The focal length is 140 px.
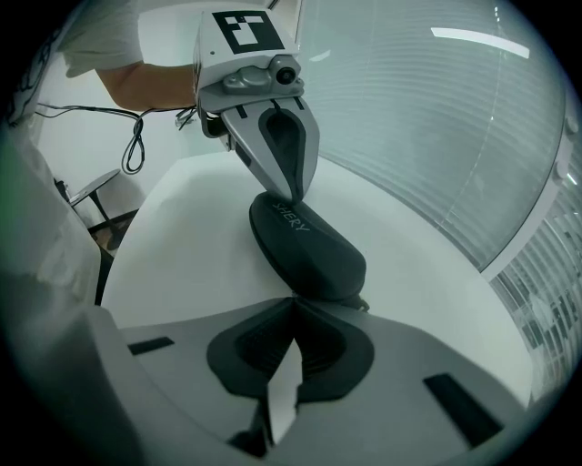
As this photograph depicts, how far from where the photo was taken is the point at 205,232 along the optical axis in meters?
0.16

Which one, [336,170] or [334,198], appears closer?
[334,198]

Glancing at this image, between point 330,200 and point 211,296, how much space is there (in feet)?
0.78

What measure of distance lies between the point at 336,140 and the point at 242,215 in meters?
0.47

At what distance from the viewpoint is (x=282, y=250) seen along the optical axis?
0.397 feet

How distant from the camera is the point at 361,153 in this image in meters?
0.38

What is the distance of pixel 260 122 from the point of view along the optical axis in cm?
10.2

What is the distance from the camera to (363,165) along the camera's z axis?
1.279 ft

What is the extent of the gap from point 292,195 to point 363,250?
0.380ft

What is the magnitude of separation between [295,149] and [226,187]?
0.19m

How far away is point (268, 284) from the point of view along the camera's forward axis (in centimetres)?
12.1

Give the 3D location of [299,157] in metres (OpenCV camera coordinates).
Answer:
(0.007, -0.072, 0.122)

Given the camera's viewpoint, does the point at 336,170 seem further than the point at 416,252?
Yes

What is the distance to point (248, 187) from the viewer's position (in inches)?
10.11

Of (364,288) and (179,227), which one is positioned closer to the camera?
(364,288)

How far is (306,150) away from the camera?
12.5 centimetres

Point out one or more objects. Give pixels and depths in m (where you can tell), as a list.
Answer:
- glasses case [305,241]
- white table [173,245]: 0.139 m

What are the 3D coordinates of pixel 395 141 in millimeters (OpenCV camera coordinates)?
(279, -244, 280)
